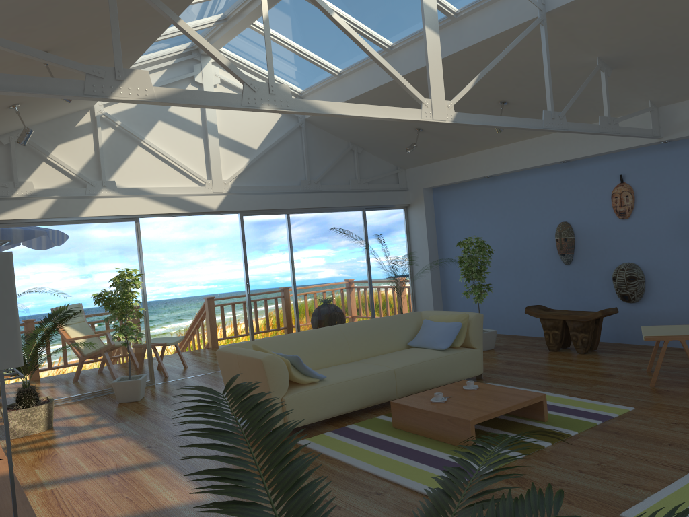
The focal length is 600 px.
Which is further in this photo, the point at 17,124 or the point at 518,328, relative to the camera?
the point at 518,328

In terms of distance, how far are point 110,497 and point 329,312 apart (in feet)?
16.5

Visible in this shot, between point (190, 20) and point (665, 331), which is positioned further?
point (190, 20)

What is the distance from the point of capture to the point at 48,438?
5103 millimetres

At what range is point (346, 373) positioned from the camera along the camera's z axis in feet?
16.2

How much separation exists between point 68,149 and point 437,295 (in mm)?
5482

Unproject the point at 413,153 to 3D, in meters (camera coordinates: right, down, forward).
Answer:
(1.01, -1.54, 8.71)

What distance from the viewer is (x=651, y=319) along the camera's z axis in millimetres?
6630

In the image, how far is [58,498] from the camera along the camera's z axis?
3.71 meters

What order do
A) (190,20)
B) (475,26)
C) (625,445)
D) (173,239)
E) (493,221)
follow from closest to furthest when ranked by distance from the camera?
1. (625,445)
2. (475,26)
3. (190,20)
4. (493,221)
5. (173,239)

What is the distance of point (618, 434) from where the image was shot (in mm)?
3932

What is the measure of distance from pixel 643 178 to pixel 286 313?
15.2 ft

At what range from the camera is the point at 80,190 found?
6608 millimetres

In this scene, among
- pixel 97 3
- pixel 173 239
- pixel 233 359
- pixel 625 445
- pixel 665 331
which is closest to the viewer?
pixel 97 3

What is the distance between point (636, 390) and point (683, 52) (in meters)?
2.98

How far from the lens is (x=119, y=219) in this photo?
6887mm

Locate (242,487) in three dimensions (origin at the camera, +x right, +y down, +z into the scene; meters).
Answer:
(-0.22, 0.48, 1.26)

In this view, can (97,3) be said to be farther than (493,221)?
No

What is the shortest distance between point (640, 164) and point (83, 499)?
6215 millimetres

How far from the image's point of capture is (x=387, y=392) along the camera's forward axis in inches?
197

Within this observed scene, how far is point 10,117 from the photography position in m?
5.54

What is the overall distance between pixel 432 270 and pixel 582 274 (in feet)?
8.02

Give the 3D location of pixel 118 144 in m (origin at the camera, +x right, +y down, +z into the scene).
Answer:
(-2.62, -1.32, 6.92)
